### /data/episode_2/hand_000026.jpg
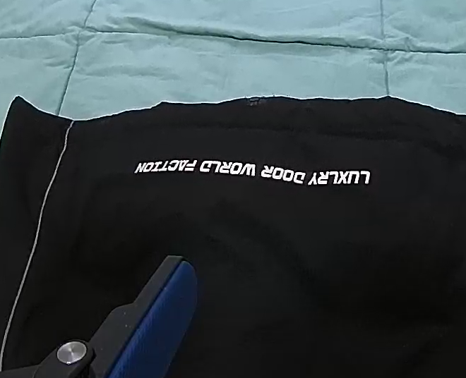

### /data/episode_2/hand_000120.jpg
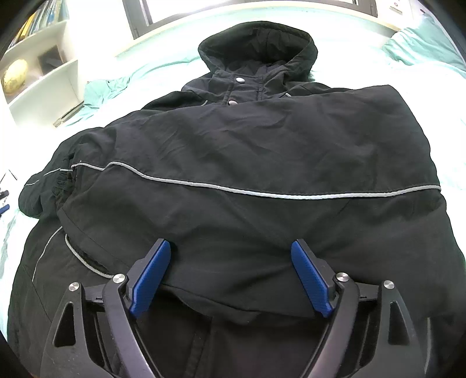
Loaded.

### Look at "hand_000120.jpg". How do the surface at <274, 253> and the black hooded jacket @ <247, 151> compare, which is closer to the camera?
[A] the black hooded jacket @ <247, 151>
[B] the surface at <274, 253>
B

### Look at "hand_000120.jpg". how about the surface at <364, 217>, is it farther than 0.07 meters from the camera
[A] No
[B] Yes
B

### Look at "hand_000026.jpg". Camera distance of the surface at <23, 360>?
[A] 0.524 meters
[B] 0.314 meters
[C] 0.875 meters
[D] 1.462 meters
B

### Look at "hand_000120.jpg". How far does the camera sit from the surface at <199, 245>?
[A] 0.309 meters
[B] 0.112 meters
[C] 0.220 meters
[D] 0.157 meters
B

